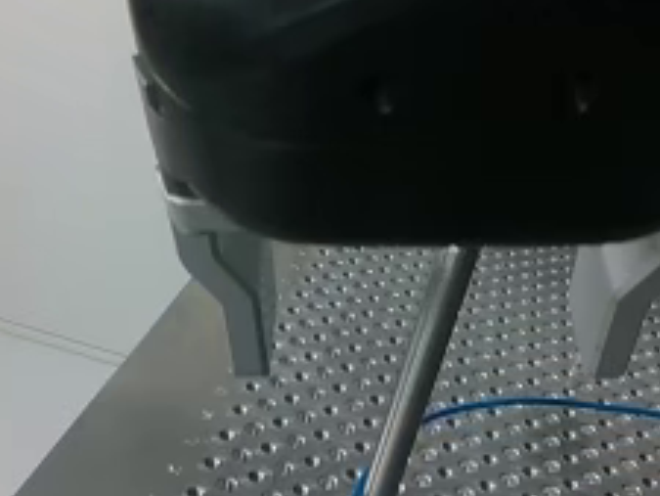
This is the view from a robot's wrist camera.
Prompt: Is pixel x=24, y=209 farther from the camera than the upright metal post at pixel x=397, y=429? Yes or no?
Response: yes

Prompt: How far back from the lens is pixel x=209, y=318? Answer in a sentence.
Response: Pixel x=209, y=318 is at a depth of 477 mm.

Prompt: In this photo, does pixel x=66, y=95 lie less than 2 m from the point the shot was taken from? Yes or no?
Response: yes

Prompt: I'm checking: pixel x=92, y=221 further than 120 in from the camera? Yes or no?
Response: no

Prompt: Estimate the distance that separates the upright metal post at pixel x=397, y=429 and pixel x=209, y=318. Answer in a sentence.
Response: A string stretched from the upright metal post at pixel x=397, y=429 to pixel x=209, y=318 would measure 214 mm.

